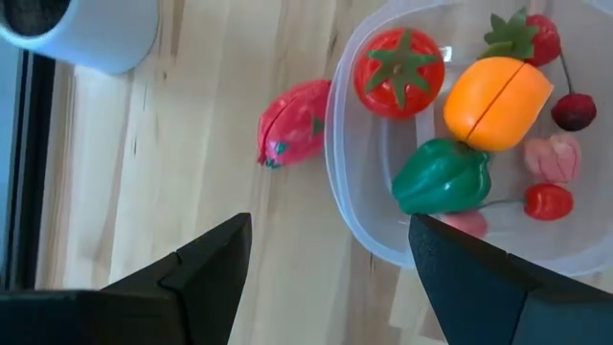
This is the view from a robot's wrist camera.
Grasp planning: width of the green pepper?
A: 203 millimeters
B: 28 millimeters
C: 54 millimeters
D: 104 millimeters
Answer: C
